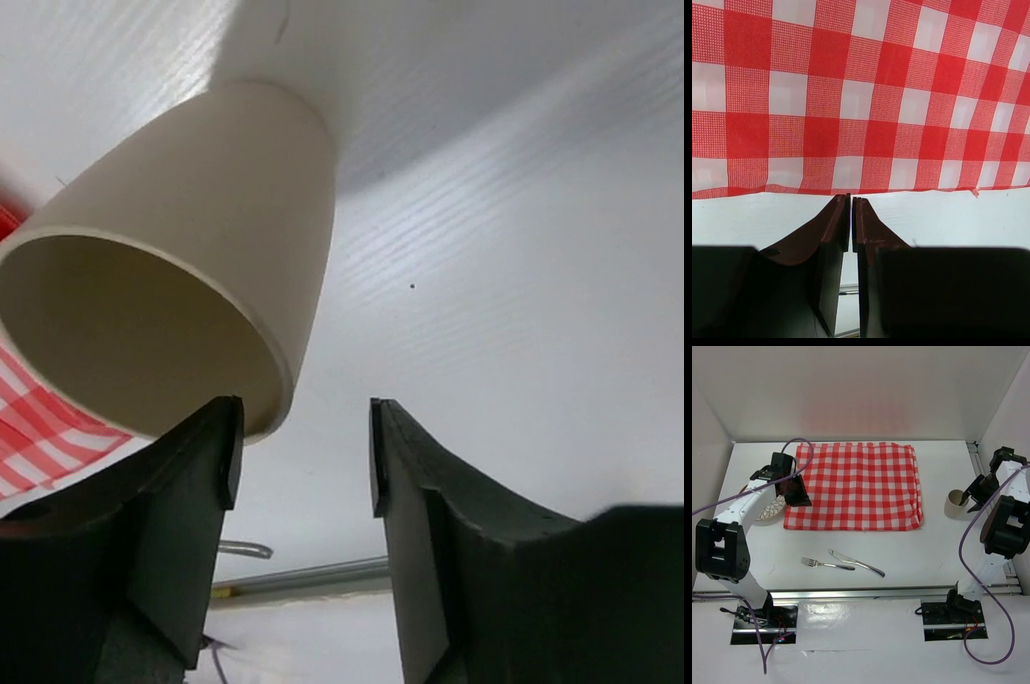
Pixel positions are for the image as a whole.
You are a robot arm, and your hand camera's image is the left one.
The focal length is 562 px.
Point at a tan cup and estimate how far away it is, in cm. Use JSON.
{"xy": [179, 257], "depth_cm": 10.7}
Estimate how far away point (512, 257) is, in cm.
21.5
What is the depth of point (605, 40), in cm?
15.6
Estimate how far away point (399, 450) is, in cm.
10.6
